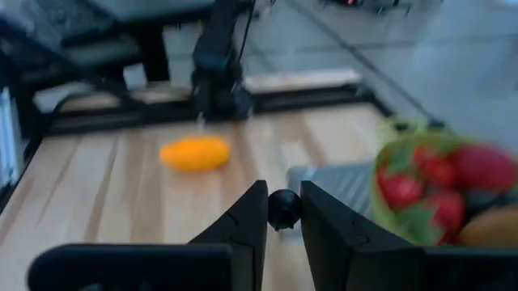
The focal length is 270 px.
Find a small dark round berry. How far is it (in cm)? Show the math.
Location: (283, 209)
Edges: (285, 189), (285, 228)
Span in pixels = 228 − 189 = 39 px
True span ≈ 1.5 cm
Depth = focal length × true span ÷ span in pixels = 270 × 1.5 ÷ 39 = 10.4 cm
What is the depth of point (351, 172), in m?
0.292
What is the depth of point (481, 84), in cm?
254.8
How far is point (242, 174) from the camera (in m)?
0.466
